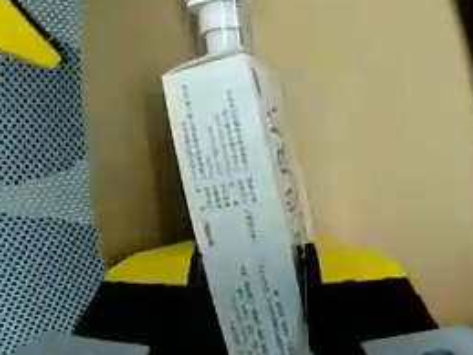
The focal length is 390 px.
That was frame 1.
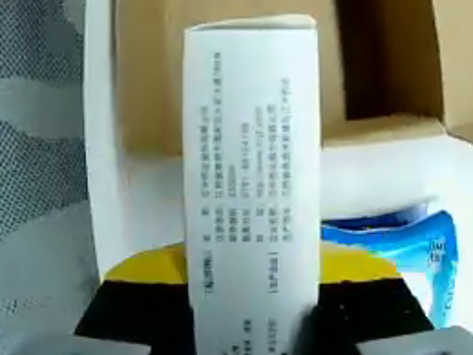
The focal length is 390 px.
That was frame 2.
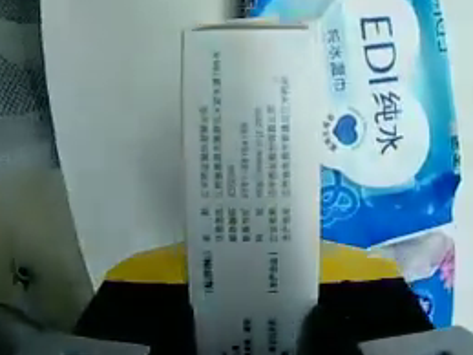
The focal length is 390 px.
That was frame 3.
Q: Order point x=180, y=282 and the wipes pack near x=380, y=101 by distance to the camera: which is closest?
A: point x=180, y=282
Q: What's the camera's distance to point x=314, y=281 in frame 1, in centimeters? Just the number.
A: 9.4
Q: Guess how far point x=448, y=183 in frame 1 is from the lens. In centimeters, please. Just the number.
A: 14.8
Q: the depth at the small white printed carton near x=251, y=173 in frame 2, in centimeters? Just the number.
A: 7.8
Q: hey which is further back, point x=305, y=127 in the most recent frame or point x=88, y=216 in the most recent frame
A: point x=88, y=216 in the most recent frame
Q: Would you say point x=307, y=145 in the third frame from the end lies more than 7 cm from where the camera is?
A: Yes
